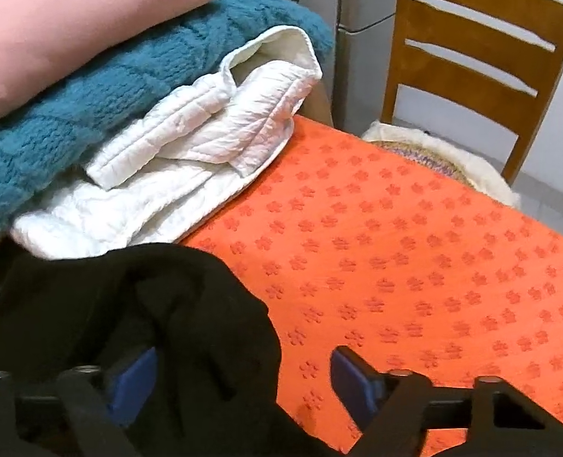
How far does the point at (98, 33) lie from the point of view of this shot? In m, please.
The camera is 0.207 m from the point at (98, 33).
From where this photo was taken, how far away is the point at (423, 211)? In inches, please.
The camera is 12.1 in from the point at (423, 211).
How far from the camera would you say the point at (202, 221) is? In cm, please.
28.0 cm, roughly.
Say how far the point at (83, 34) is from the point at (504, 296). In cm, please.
~31.6 cm
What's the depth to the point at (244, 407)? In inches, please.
Roughly 6.6 in.
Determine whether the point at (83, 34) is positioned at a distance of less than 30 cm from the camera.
yes
